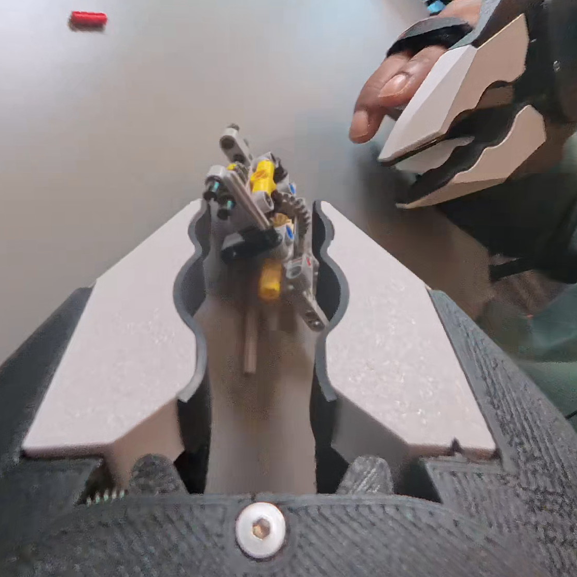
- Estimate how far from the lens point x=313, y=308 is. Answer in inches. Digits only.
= 6.7
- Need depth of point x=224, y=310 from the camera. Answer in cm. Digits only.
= 17.1
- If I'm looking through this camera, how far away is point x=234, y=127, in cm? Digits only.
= 15.1
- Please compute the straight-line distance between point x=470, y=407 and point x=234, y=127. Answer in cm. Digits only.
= 12.2
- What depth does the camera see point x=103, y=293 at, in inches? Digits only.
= 3.6
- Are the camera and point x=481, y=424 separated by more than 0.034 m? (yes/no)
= Yes
